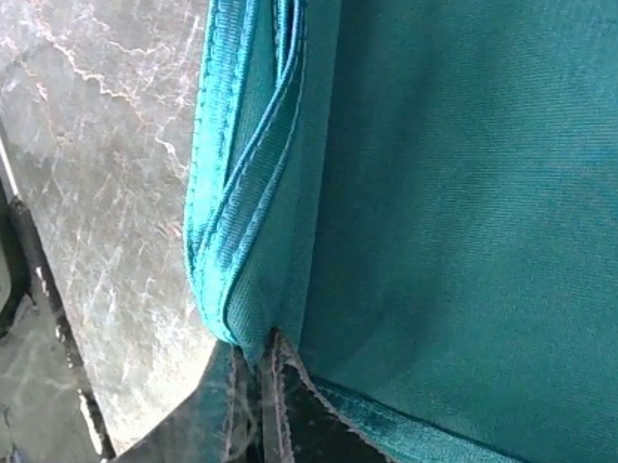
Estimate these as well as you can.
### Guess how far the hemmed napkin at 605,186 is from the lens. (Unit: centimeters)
12.9 cm.

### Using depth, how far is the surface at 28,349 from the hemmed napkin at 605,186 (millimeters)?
258 mm.

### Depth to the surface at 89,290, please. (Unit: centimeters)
26.2 cm.

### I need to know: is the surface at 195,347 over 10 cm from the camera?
Yes.

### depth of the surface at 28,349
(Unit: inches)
11.5 in.

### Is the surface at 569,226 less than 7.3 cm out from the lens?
No.

